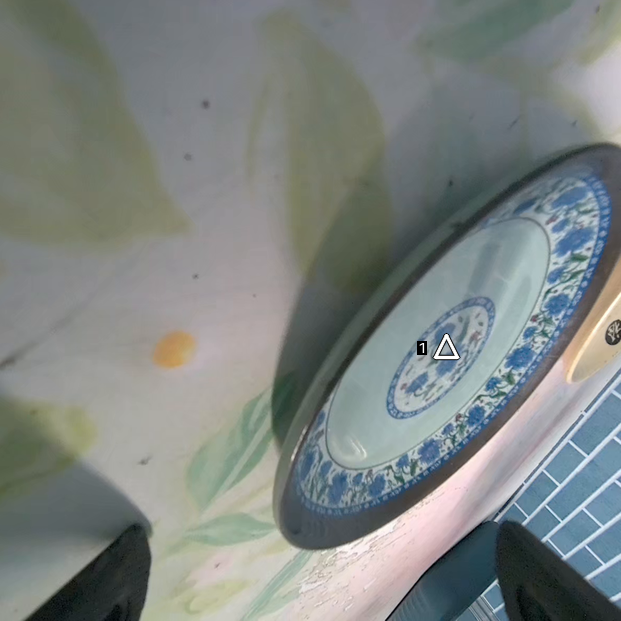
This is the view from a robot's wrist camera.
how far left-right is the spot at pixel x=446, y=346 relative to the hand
right: 4.6cm
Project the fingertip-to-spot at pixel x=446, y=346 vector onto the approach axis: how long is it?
5.2cm
